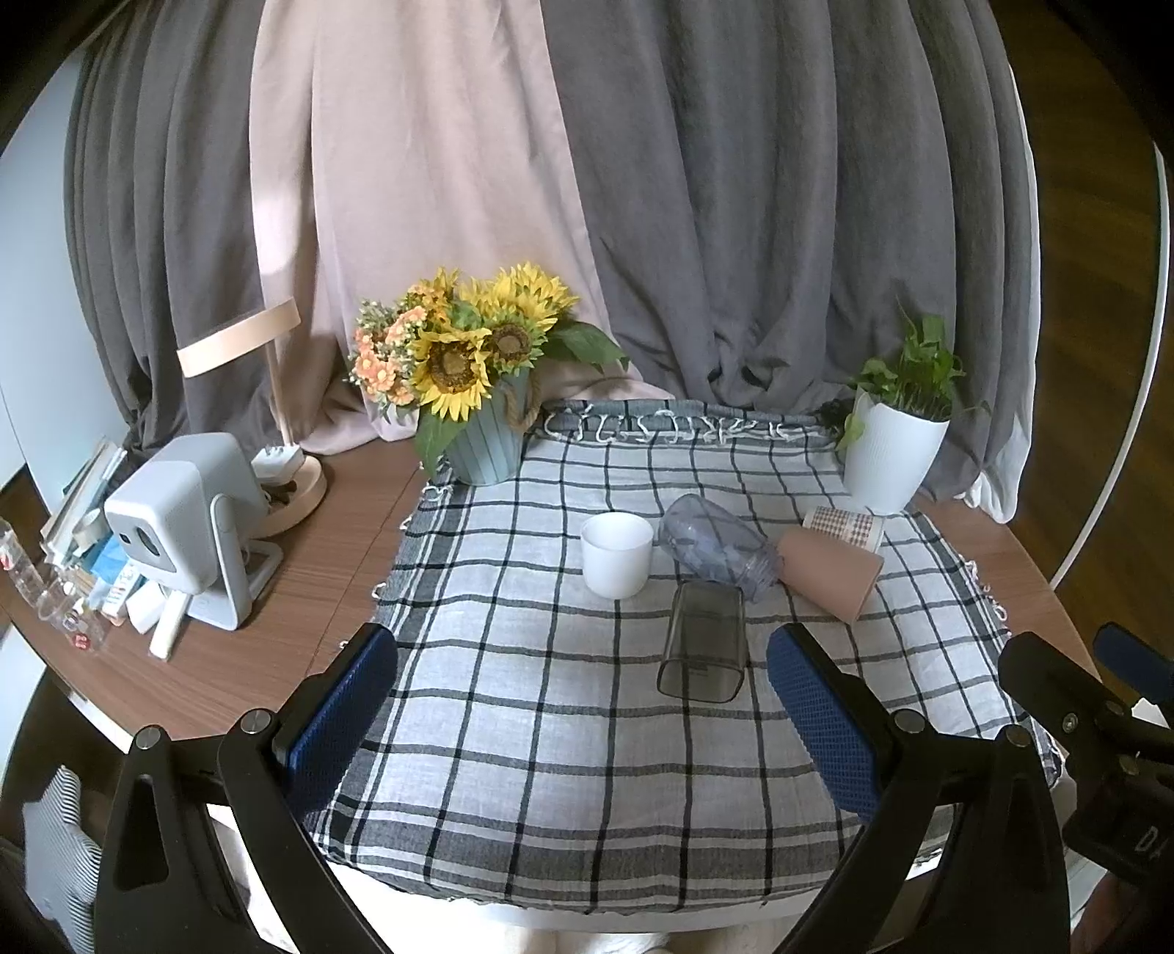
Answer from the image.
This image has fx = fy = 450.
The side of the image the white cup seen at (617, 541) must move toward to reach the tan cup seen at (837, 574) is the right.
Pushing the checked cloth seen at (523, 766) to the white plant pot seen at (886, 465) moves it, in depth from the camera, farther
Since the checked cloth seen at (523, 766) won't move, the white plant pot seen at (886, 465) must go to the left in the image to meet it.
